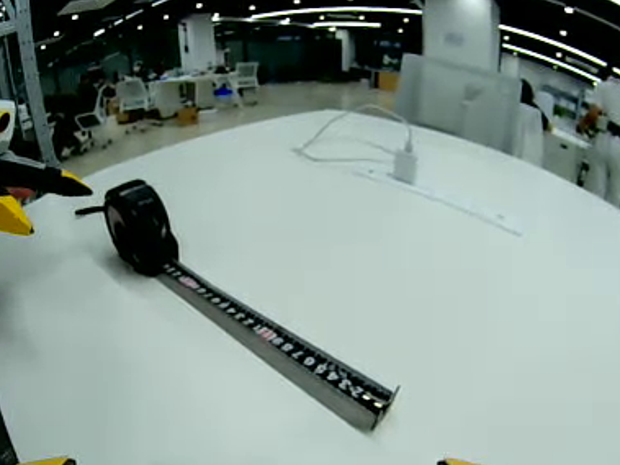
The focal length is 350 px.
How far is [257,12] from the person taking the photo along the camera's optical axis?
5207 mm

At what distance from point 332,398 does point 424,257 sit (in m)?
0.201

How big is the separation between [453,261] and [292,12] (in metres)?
6.285

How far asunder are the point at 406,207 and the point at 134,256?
342 mm

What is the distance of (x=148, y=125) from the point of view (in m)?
3.915

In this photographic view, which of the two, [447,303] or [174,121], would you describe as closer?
[447,303]

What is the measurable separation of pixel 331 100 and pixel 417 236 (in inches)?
170.13

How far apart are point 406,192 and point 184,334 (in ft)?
1.247

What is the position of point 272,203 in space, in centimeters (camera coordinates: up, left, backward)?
(3.7, 4.7, -43.8)

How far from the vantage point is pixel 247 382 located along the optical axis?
20.8 centimetres

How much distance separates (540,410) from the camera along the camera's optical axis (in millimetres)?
195

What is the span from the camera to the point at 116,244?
324mm

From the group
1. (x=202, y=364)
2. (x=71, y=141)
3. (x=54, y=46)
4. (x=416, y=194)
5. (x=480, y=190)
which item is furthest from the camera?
(x=54, y=46)

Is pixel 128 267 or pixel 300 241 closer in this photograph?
pixel 128 267

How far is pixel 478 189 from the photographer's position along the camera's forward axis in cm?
56.1

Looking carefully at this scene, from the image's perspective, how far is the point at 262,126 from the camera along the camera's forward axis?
2.646 feet

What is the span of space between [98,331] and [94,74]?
220.62 inches

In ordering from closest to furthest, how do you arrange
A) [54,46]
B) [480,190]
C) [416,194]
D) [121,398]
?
[121,398]
[416,194]
[480,190]
[54,46]

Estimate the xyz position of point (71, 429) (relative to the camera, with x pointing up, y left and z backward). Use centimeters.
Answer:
(-12.1, 15.0, -15.4)

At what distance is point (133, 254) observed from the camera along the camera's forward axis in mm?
302

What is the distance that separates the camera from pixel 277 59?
5553 mm

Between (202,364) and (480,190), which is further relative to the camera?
(480,190)

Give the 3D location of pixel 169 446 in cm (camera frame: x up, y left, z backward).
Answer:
(-12.3, 7.9, -16.0)
